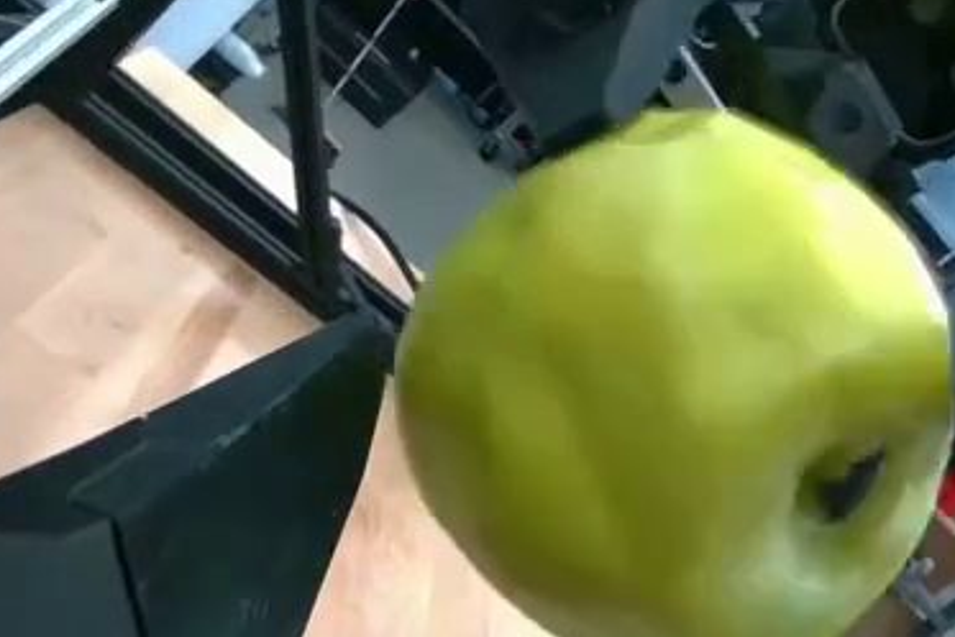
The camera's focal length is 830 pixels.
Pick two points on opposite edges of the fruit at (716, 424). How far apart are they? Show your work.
Physical size ≈ 6.7 cm
Edges: (497, 205), (882, 590)
Size in the image = √((882 - 497)² + (590 - 205)²) = 544 px
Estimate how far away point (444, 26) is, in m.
3.607
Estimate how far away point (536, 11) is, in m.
0.170
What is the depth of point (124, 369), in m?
0.433
